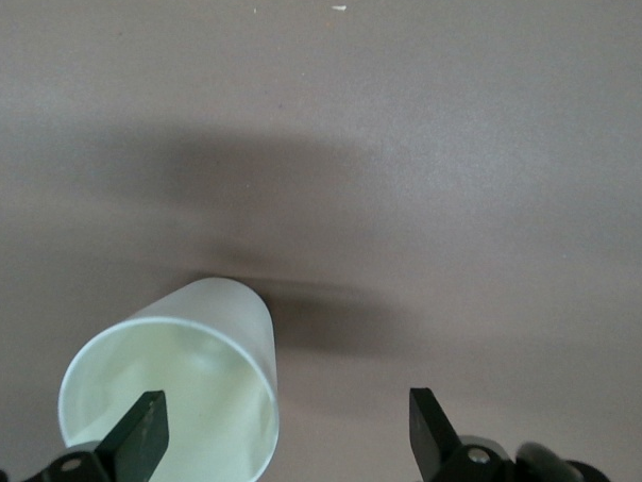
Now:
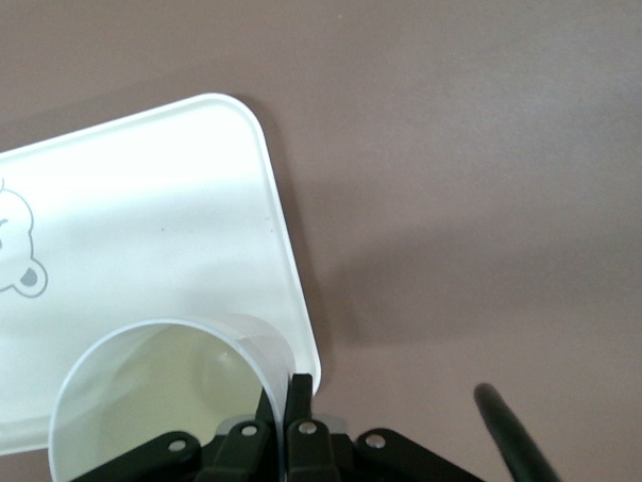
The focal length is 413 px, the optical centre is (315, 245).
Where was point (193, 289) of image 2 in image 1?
out of view
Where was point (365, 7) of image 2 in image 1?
out of view
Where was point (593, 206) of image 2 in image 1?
[90, 238]
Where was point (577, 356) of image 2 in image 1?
[55, 400]
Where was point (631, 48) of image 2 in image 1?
[151, 67]
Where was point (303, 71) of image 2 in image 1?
out of view
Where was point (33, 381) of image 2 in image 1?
out of view
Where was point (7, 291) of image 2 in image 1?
out of view
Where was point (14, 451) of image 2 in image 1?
out of view
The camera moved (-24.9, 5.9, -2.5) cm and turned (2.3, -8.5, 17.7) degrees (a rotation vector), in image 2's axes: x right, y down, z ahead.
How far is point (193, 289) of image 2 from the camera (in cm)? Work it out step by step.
Same point in image 1: out of view, so can't triangulate
Estimated depth ≈ 28.8 cm
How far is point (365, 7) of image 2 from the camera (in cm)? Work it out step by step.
Same point in image 1: out of view, so can't triangulate
Estimated depth ≈ 24.5 cm
